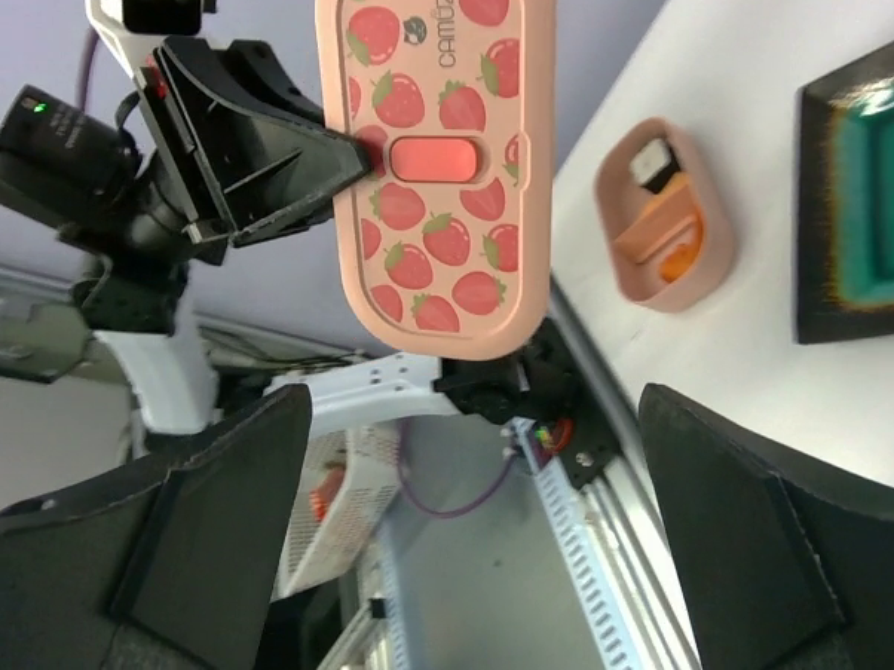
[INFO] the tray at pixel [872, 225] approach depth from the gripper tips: 8.2 inches.
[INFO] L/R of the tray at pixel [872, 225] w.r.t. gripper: Right.
